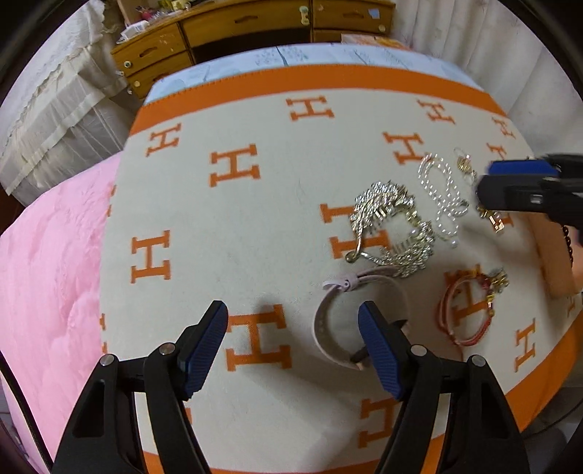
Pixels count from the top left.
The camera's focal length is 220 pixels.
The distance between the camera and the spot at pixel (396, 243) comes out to 15.8 centimeters.
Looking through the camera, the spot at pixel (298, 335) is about 14.3 centimeters away.
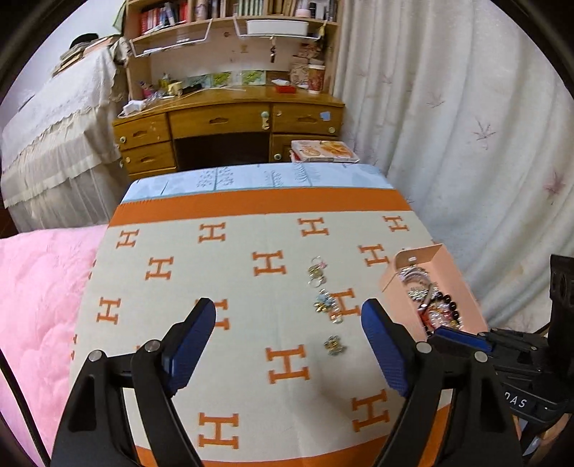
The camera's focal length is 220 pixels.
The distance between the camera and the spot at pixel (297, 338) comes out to 25.2 centimeters.
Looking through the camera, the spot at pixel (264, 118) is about 90.1 centimeters away.
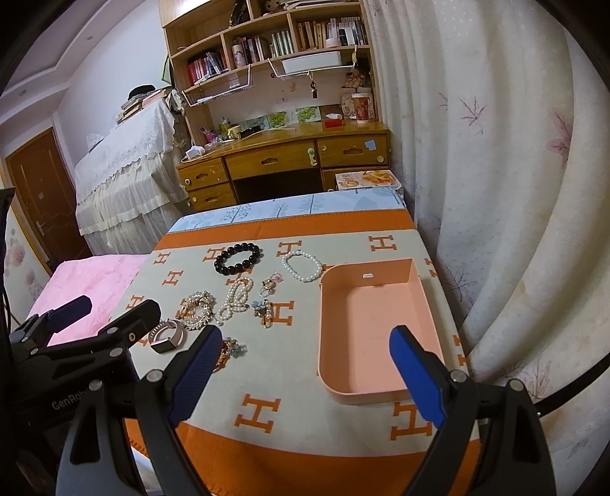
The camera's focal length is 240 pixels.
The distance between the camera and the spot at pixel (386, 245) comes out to 40.3 centimeters.
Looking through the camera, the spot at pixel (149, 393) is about 5.9 centimeters away.
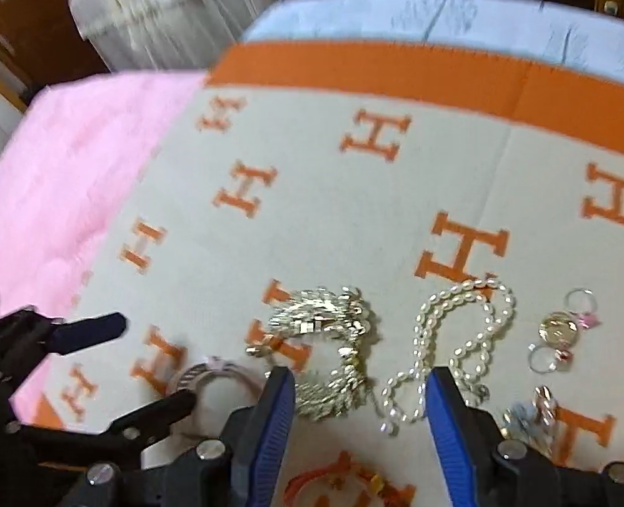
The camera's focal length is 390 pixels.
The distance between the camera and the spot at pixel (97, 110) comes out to 85.5 centimeters.
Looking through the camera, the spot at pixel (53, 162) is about 88.0 centimeters away.
